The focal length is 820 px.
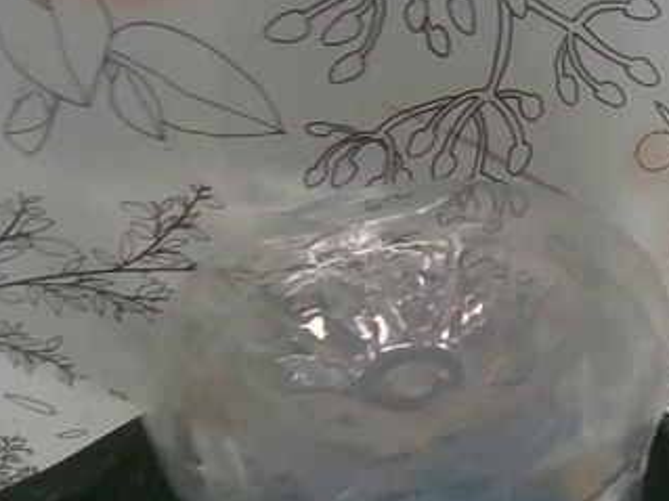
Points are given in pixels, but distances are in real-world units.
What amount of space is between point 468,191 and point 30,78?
0.065 meters

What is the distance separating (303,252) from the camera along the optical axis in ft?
0.434

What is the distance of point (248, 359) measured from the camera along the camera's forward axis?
13.4cm

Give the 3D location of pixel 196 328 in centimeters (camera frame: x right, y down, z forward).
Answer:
(-2.3, 1.3, 14.0)

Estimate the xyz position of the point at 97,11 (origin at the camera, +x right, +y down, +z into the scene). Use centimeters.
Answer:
(-3.1, -3.2, 11.5)

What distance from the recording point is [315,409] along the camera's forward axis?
0.131 m

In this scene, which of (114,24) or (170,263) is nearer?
(114,24)

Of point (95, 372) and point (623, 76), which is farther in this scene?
point (95, 372)

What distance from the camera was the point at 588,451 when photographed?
133mm

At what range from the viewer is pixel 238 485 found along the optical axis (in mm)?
135

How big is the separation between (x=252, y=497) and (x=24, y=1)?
3.17 inches

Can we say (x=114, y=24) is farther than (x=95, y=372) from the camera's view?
No

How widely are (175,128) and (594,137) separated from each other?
0.205ft

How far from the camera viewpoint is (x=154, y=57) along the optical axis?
118 mm

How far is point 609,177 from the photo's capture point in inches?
4.98

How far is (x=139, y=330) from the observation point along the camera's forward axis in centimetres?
14.5

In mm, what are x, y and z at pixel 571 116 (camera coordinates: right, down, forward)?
(35, -20, 121)

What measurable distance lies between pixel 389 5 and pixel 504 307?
50 millimetres

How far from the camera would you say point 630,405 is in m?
0.140

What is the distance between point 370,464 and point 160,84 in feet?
0.215
